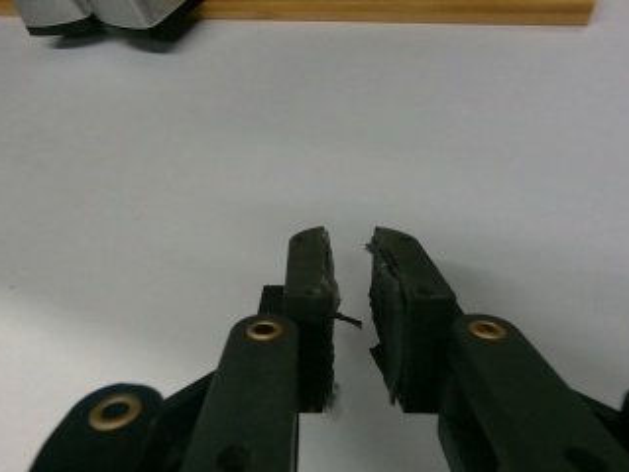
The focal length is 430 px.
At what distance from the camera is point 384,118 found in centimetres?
17.0

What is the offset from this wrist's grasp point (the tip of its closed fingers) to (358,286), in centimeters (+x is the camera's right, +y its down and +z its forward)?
(0.4, 0.8, 0.8)

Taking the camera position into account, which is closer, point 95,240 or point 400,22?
point 95,240

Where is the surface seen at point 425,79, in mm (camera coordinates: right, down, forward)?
(46, -64, 176)

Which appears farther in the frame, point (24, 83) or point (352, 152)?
point (24, 83)

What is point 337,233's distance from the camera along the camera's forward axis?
0.15 metres

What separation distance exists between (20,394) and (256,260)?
91mm

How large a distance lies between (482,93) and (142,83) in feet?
0.54

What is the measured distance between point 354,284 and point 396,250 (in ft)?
0.11

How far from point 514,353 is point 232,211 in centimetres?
11.9

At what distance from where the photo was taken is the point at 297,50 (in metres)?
0.20

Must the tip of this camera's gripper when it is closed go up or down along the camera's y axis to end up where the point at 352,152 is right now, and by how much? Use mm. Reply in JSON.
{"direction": "up", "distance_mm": 39}

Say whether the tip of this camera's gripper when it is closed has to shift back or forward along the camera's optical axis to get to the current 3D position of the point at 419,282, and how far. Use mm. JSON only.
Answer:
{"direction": "back", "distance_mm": 34}

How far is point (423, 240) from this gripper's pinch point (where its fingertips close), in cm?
3.9

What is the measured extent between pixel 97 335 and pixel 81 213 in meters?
0.06

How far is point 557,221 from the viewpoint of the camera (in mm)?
133

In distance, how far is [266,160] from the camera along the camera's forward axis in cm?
17.3

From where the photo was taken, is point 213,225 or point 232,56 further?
point 232,56

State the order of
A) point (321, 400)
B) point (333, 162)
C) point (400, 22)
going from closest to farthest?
point (321, 400)
point (333, 162)
point (400, 22)

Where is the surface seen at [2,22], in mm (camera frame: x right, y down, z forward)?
(-219, -150, 296)

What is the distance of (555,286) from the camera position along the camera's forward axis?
0.403 ft

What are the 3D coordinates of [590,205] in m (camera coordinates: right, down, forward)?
(0.086, -0.009, 0.133)

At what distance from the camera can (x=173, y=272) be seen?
0.15 metres

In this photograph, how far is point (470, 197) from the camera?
14.3 cm

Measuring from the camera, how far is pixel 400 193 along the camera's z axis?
15.0 centimetres

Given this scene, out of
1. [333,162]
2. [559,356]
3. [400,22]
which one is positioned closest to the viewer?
[559,356]

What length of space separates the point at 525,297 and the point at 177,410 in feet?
0.33
